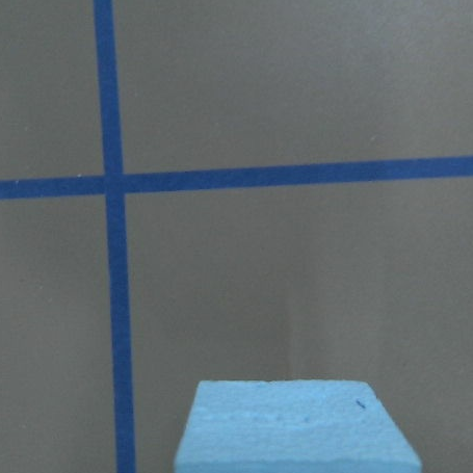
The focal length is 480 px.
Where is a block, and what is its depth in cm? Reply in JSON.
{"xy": [301, 428], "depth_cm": 12.7}
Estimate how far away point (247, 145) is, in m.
0.240
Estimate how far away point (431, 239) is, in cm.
23.2
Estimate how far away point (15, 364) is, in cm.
24.9
